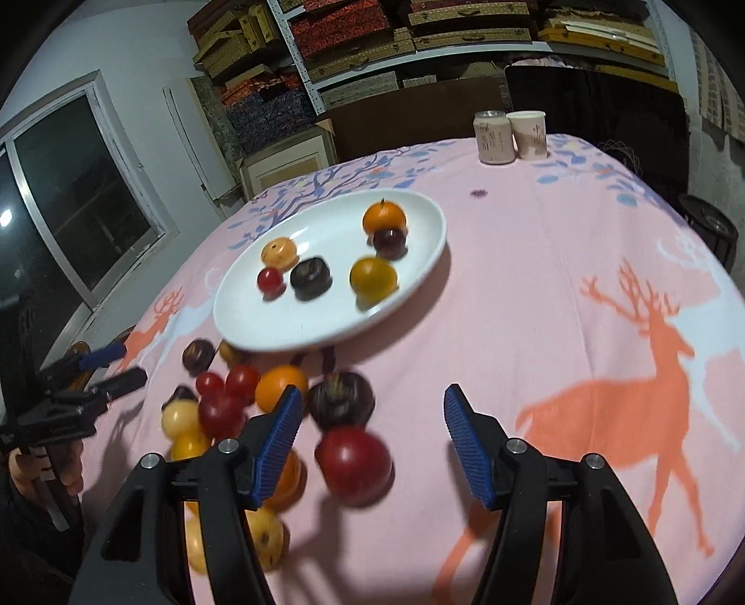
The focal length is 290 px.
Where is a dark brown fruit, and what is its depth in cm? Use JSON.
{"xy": [198, 356], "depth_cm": 25.4}
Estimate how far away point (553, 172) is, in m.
0.331
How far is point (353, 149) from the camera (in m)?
1.251
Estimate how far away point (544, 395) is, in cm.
14.4
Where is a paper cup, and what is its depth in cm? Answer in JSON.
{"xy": [529, 124], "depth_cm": 34.0}
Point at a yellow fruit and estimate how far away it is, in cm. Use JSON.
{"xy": [373, 280], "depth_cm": 21.7}
